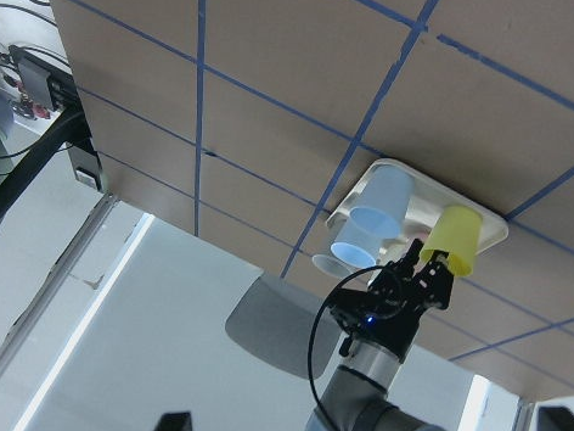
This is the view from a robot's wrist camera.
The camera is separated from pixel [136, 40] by 81 centimetres.
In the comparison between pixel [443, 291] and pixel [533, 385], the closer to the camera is pixel [443, 291].
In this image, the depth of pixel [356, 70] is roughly 66 centimetres.
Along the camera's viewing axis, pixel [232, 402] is 242 centimetres out.
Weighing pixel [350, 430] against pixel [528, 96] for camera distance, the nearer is pixel [528, 96].
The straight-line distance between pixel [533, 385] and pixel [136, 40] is 114 centimetres.
